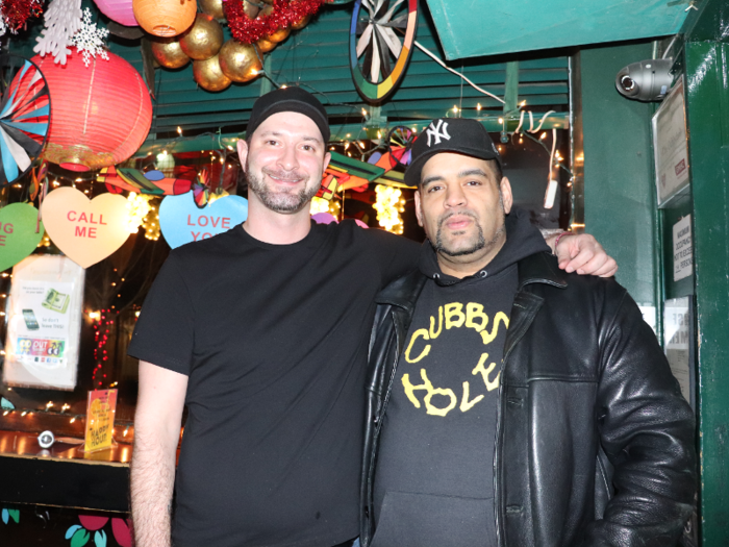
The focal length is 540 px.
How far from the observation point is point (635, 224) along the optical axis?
2566 millimetres

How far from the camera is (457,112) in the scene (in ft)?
11.5

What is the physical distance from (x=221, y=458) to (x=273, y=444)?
0.17 meters

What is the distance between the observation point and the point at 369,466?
1751 millimetres

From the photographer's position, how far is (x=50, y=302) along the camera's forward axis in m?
4.43

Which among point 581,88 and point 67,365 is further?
point 67,365

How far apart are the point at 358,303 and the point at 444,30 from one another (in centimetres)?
137

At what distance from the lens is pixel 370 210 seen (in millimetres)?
4527

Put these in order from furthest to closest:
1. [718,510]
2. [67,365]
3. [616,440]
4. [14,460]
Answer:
[67,365] > [14,460] > [718,510] > [616,440]

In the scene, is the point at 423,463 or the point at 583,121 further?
the point at 583,121

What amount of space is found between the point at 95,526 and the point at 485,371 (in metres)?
3.56

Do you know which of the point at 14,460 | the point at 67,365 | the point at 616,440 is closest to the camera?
the point at 616,440

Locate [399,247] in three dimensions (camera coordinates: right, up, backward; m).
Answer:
(0.14, 0.11, -2.19)

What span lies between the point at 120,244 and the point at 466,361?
3267 mm

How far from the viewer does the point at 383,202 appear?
169 inches

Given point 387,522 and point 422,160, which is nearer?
point 387,522

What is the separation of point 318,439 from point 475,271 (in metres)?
0.78

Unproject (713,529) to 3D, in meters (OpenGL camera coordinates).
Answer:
(1.22, -0.90, -1.88)

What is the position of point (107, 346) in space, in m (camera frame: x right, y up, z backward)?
(-2.10, -0.60, -4.41)

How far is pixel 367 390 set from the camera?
1841 mm

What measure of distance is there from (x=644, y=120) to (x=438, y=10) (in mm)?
1161

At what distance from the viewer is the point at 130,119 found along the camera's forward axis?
9.04 feet

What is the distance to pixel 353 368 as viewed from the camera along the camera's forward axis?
1.85 m
